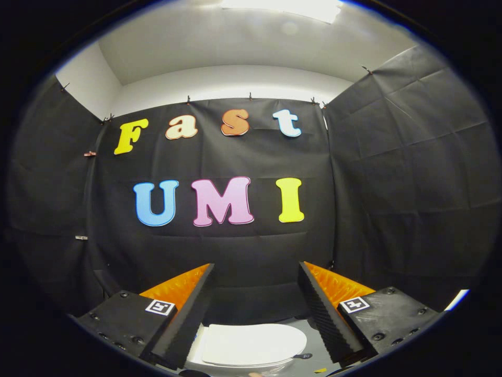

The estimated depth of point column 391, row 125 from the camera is 64.0cm.
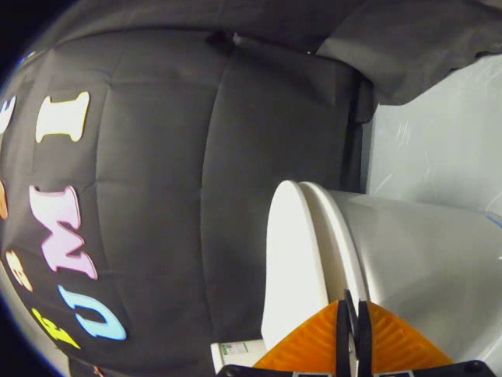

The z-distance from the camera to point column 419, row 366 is 5.3cm.
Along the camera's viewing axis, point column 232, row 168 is 69.3cm out.
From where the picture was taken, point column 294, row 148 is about 70.7cm away.
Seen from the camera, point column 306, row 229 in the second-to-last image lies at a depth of 94.4cm.
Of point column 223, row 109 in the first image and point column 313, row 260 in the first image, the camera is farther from point column 223, row 109 in the first image.
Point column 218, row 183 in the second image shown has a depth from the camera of 69.5cm.
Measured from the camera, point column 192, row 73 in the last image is 64.1cm away.
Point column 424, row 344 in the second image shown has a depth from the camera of 6.5cm.
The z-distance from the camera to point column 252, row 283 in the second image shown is 75.8cm.
